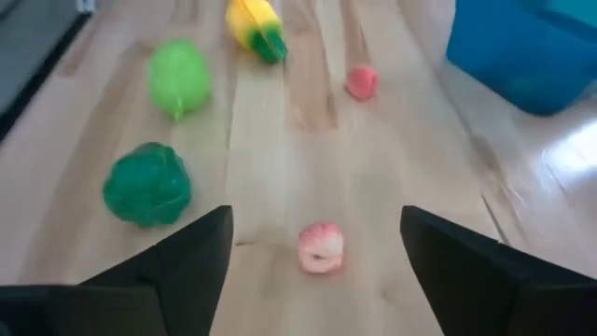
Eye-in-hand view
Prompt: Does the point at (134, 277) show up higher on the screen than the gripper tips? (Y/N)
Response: N.

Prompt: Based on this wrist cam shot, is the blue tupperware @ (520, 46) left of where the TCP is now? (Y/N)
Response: N

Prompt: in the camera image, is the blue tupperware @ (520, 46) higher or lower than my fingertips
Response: The blue tupperware @ (520, 46) is higher in the camera image.

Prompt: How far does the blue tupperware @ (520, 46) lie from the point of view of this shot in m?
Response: About 0.222 m from the camera.

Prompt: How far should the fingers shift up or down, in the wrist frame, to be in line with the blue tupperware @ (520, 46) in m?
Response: 0.061 m up relative to the gripper axis.

